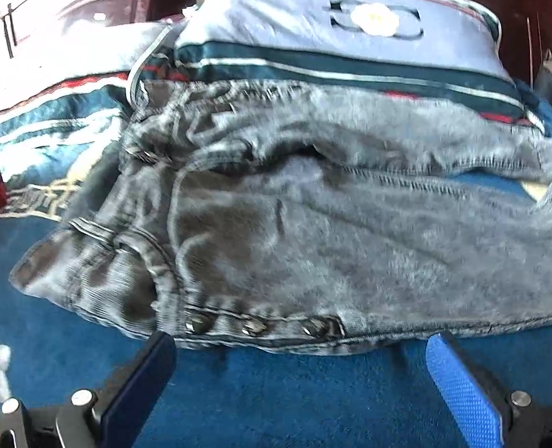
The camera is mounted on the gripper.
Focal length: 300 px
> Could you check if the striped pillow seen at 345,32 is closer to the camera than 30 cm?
No
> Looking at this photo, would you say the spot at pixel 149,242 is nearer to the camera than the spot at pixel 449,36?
Yes
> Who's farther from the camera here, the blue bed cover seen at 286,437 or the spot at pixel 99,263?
spot at pixel 99,263
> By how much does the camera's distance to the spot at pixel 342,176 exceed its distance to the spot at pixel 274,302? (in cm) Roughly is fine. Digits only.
11
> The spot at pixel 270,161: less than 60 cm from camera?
Yes
